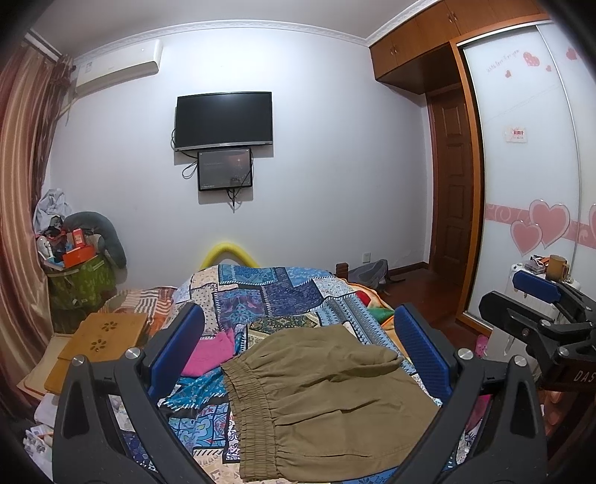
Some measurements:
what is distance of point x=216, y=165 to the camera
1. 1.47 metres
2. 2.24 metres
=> 1. 1.47 metres
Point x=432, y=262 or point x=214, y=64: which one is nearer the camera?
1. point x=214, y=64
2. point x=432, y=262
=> 1. point x=214, y=64
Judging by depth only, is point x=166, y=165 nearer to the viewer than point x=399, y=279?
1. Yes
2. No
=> 1. Yes
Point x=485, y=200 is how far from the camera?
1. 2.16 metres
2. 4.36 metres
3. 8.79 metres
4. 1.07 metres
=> 4. 1.07 metres
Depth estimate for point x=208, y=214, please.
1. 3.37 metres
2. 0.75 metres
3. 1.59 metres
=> 3. 1.59 metres
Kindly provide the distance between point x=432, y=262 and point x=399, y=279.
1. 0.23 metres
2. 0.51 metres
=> 2. 0.51 metres
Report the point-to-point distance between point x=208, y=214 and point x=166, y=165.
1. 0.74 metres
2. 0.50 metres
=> 2. 0.50 metres
